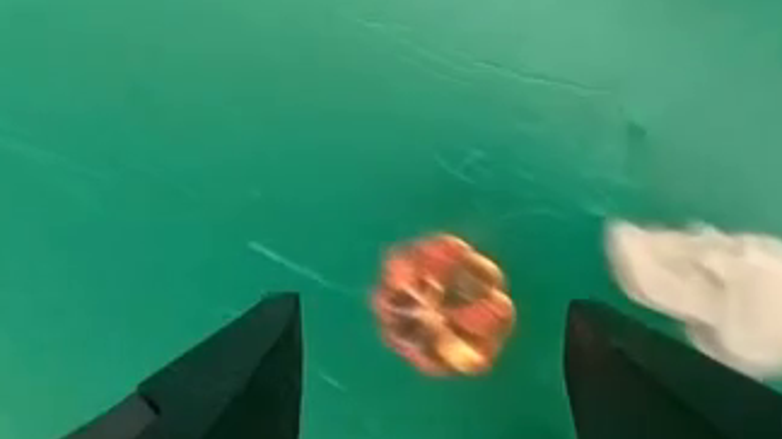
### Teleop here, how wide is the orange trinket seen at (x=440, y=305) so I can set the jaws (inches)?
1.0 inches or so.

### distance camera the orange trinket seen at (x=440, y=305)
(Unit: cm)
14.0 centimeters.

